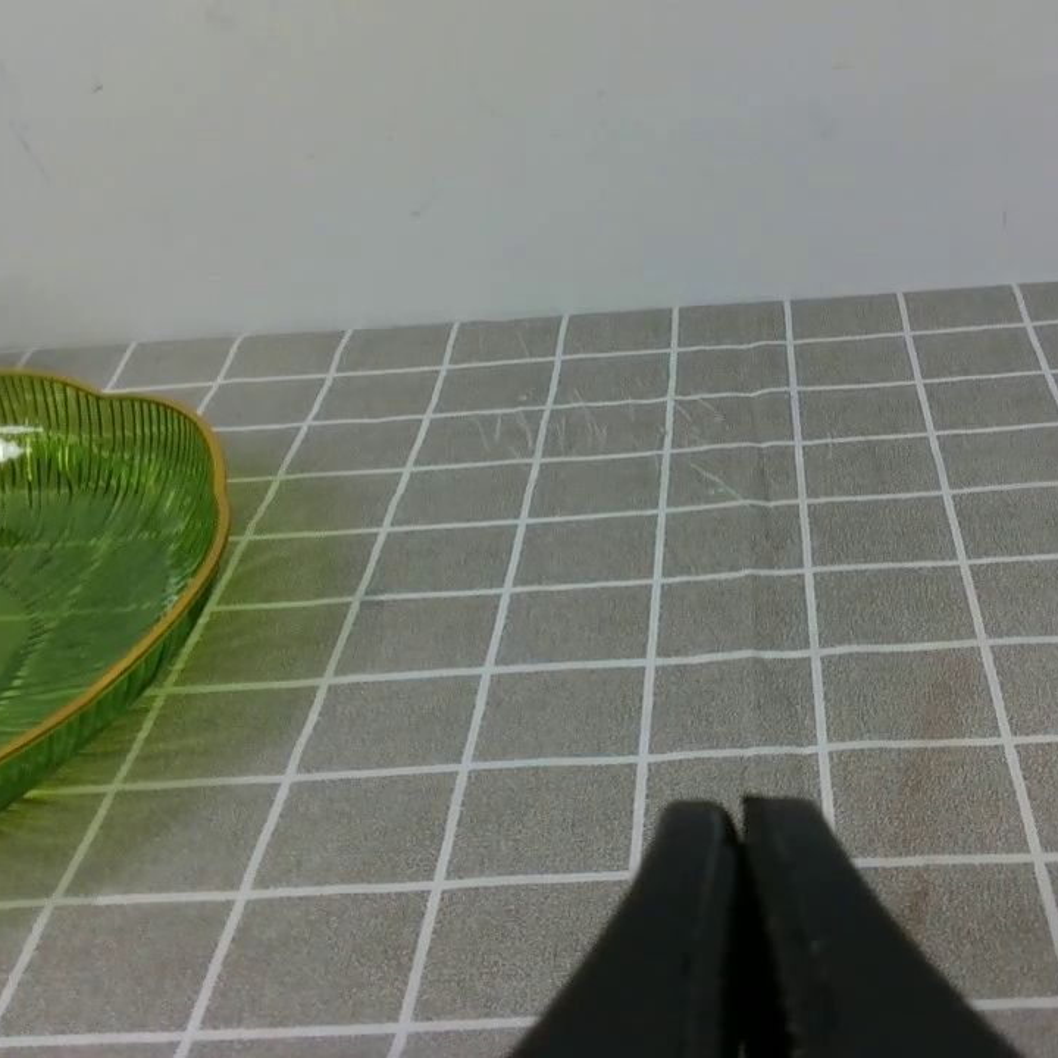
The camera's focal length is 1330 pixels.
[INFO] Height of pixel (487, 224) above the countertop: 4.5 centimeters
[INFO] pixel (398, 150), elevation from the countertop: 7.9 centimeters
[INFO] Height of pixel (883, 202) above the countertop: 4.3 centimeters
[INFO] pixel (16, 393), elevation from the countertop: 4.1 centimeters
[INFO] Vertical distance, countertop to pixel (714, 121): 8.2 centimeters
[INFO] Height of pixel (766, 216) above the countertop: 4.0 centimeters
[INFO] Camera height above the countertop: 24.1 centimeters
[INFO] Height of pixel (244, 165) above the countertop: 7.7 centimeters
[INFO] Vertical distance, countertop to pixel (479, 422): 0.0 centimeters
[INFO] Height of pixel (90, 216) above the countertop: 5.9 centimeters
